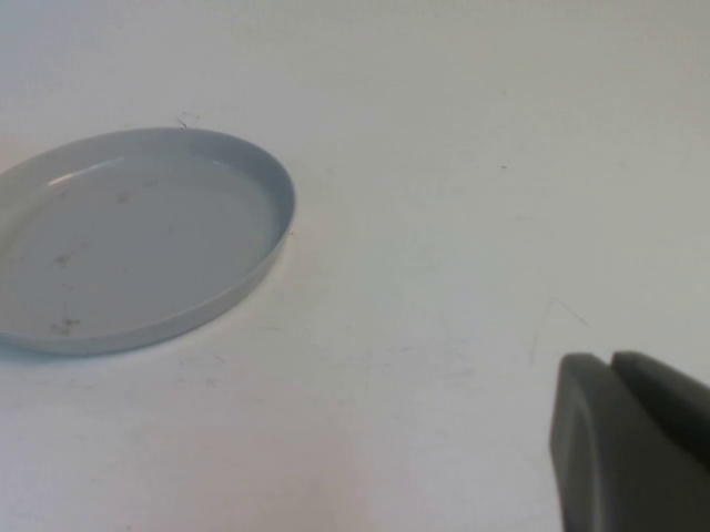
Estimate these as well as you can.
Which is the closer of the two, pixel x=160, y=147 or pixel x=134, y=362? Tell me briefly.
Going with pixel x=134, y=362.
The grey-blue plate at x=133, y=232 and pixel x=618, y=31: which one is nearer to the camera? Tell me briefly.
The grey-blue plate at x=133, y=232.
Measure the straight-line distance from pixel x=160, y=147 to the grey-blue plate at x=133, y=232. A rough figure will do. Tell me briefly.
Roughly 79 millimetres in a straight line.
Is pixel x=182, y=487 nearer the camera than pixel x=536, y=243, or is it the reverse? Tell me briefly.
Pixel x=182, y=487, by the look of it.
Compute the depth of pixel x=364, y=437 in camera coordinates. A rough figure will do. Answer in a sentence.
I'd estimate 275 millimetres.
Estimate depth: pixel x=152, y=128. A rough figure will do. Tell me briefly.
Estimated at 428 millimetres.
